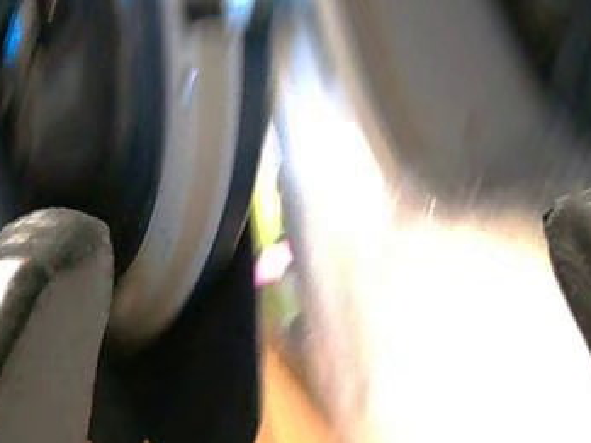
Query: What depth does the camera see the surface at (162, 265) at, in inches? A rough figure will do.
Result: 15 in.
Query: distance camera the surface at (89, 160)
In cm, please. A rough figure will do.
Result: 34 cm.
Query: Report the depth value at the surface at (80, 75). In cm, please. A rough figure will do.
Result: 33 cm.
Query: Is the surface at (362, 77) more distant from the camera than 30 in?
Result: No.
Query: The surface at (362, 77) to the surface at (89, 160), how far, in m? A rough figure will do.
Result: 0.15 m.
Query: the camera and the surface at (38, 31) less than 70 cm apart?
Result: Yes.
